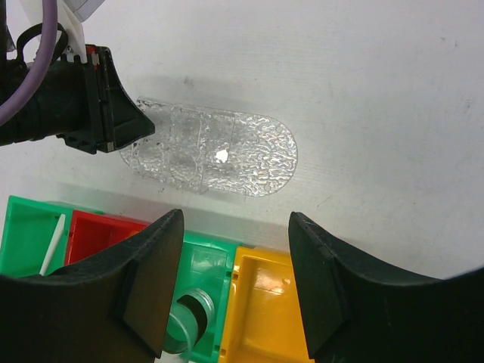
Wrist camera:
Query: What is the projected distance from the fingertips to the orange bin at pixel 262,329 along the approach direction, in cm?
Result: Roughly 2.6 cm
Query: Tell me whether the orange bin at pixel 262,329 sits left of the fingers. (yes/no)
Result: No
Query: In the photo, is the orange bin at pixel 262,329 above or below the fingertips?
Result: Below
